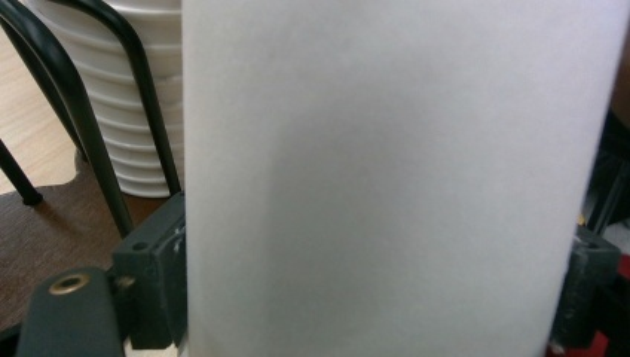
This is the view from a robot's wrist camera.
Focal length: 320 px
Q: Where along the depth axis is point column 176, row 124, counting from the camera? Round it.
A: about 16 cm
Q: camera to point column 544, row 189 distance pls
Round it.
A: about 5 cm
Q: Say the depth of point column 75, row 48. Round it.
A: about 12 cm
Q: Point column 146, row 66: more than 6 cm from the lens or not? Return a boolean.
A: true
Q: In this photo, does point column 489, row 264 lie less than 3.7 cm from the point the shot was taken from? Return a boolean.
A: false
